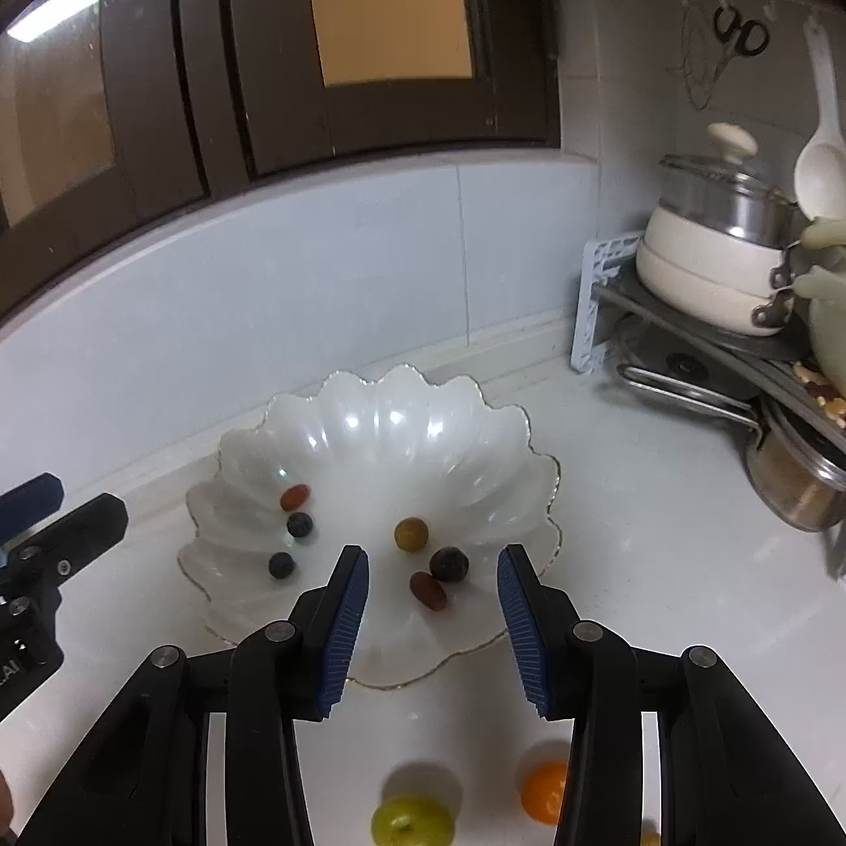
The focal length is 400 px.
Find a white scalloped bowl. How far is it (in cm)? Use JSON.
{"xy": [375, 417], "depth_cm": 37.8}
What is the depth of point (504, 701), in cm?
22.4
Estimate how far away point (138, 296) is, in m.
0.24
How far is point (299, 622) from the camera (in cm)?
8.0
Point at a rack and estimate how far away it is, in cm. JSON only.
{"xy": [711, 351], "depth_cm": 27.5}
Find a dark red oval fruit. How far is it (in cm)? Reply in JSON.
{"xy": [429, 591], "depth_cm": 26.6}
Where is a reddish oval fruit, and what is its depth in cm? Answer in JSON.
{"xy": [294, 496], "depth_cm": 33.7}
